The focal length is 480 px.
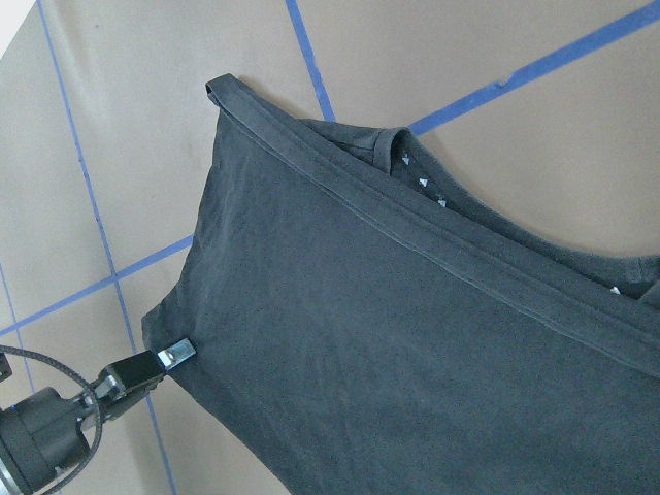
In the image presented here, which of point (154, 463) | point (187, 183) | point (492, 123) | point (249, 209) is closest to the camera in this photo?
point (492, 123)

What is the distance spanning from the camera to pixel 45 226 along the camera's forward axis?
2.398ft

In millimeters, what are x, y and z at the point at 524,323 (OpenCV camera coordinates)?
(120, 48, 297)

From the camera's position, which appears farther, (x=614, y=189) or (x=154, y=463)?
(x=154, y=463)

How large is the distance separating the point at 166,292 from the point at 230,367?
0.14 metres

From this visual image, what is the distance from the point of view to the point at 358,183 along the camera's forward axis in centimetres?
35.8

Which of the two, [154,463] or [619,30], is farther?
[154,463]

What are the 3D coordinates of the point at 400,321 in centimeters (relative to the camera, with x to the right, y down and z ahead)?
(5.1, 5.6, 35.2)

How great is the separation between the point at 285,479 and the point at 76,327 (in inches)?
17.13

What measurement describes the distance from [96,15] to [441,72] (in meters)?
0.46

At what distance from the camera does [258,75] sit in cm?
42.1

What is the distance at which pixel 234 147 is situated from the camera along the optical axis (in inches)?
17.13

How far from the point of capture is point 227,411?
493 millimetres

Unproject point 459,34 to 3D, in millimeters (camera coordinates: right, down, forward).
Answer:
(82, -135, 305)

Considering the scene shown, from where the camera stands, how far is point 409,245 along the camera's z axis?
1.107 feet

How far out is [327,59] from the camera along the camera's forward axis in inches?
14.62

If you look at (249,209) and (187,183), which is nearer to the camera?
(249,209)

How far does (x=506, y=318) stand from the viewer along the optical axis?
0.30 m

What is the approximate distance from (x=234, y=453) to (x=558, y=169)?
427 mm

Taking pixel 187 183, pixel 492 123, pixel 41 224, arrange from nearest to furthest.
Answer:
pixel 492 123
pixel 187 183
pixel 41 224

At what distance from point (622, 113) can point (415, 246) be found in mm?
145

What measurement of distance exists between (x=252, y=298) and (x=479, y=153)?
0.805 feet

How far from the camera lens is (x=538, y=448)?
0.984ft
